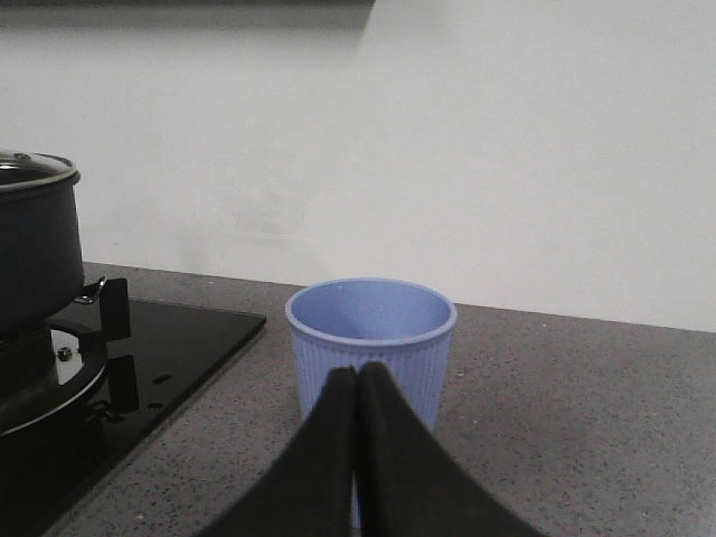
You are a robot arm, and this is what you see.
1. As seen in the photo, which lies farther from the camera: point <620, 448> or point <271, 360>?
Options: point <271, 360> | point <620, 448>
point <271, 360>
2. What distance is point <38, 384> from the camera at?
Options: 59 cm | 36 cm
36 cm
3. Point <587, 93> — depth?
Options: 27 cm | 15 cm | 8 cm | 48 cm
48 cm
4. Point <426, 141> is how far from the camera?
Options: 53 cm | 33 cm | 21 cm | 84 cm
53 cm
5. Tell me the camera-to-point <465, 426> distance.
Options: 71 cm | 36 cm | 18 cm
36 cm
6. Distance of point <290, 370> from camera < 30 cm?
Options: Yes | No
No
